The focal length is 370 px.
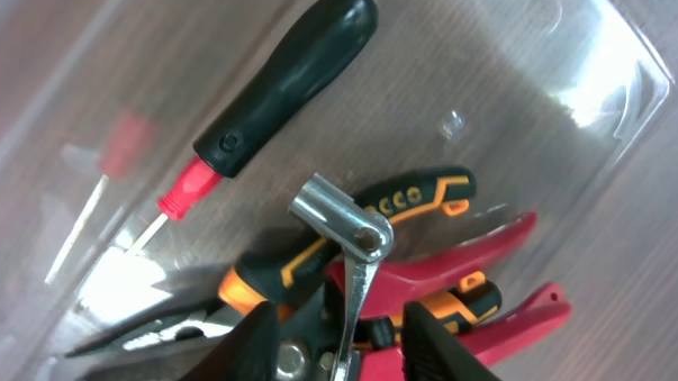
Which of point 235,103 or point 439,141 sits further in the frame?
point 439,141

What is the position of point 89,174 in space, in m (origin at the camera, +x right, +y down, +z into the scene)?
(-0.087, -0.006, 0.128)

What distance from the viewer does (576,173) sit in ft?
0.554

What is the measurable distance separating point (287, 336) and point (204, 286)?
0.045 m

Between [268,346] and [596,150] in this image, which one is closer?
[268,346]

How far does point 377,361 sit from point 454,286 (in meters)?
0.037

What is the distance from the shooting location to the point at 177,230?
0.447 feet

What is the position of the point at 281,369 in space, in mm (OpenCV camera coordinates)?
(-18, 56, 114)

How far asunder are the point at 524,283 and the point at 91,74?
0.653 feet

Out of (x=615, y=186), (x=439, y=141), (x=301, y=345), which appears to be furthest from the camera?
(x=615, y=186)

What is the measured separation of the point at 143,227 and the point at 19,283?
46 mm

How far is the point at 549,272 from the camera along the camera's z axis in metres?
0.176

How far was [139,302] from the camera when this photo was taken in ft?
0.454

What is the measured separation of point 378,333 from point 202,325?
65 mm

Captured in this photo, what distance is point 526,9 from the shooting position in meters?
0.149

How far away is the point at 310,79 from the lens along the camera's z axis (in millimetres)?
119

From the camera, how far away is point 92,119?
0.410 ft

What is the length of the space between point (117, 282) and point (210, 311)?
0.119 ft

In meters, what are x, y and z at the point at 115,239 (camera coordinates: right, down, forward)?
(-0.081, 0.018, 0.133)

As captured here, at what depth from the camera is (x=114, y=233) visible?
5.22 inches

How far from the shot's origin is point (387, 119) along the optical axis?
0.478 feet

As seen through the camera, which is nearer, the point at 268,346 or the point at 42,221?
the point at 268,346

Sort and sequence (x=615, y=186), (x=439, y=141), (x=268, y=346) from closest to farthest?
(x=268, y=346) → (x=439, y=141) → (x=615, y=186)
